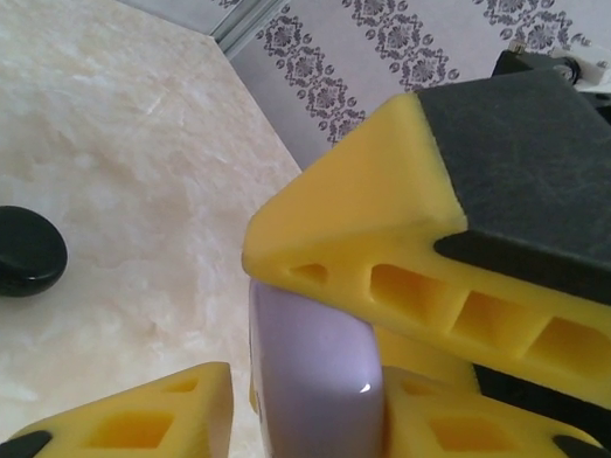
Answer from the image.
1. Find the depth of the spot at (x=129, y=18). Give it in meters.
roughly 0.493 m
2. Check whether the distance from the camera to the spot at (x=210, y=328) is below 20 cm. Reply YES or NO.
NO
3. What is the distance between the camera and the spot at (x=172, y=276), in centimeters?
roughly 32.5 cm
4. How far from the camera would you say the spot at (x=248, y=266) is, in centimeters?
roughly 7.7 cm
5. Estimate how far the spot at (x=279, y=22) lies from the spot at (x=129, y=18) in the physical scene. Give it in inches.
roughly 10.7 in
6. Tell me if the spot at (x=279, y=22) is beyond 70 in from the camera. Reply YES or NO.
NO
